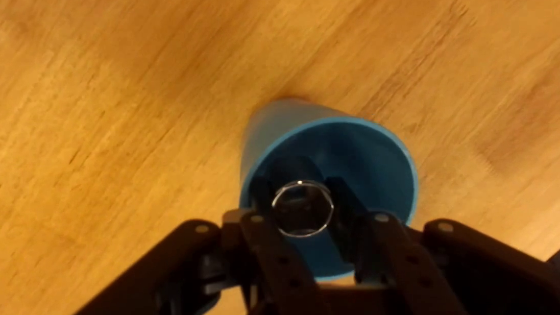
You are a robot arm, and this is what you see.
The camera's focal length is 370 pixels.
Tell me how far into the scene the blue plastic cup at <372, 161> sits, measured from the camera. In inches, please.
Roughly 7.5 inches.
